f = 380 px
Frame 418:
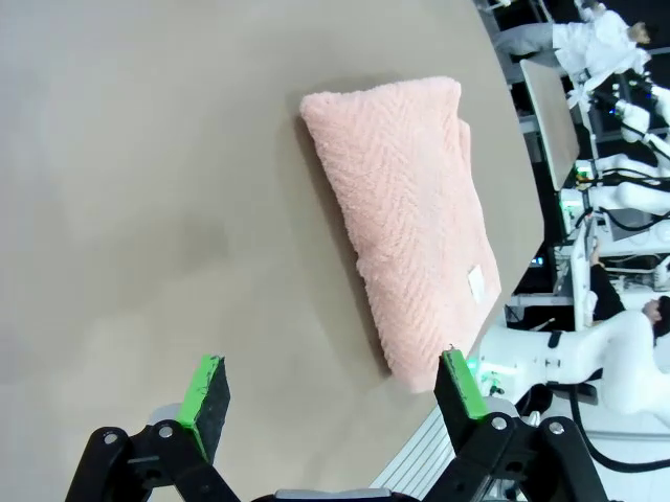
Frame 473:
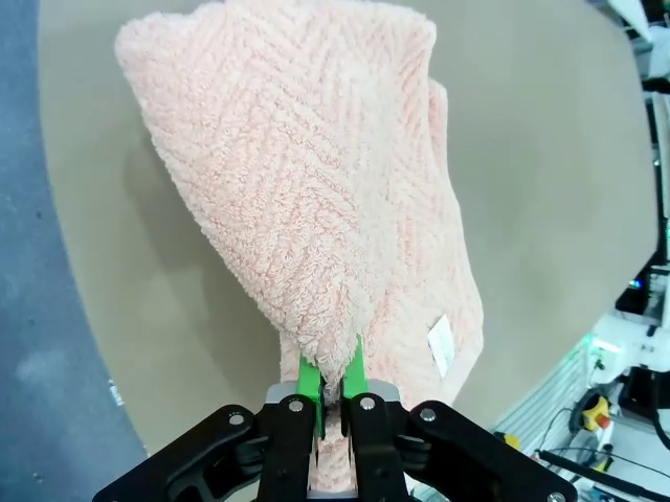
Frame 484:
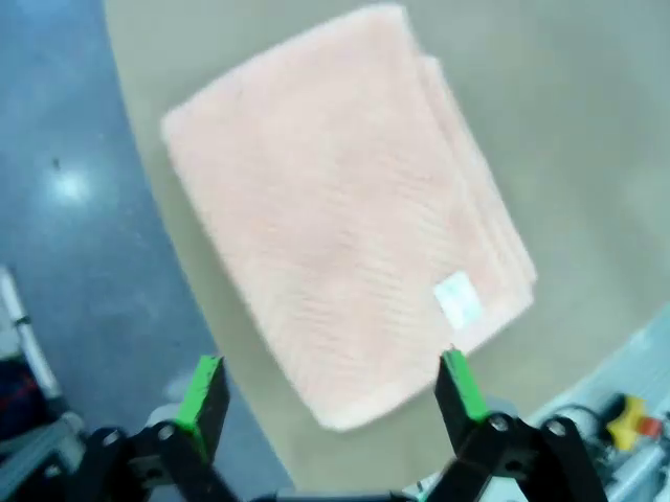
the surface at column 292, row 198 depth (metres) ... 0.247
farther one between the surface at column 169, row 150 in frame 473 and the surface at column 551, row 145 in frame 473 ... surface at column 551, row 145 in frame 473
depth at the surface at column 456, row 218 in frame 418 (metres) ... 0.360
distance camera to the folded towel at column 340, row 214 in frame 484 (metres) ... 0.251
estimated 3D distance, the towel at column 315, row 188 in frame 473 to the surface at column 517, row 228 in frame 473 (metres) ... 0.323
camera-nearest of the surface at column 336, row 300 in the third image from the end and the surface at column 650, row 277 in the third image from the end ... surface at column 336, row 300 in the third image from the end
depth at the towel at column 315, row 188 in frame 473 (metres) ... 0.130
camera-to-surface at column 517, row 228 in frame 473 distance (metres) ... 0.380
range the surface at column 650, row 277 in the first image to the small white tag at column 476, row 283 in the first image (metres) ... 4.386
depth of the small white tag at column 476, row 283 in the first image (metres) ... 0.384
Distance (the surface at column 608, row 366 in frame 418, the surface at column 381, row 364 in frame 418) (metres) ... 0.553
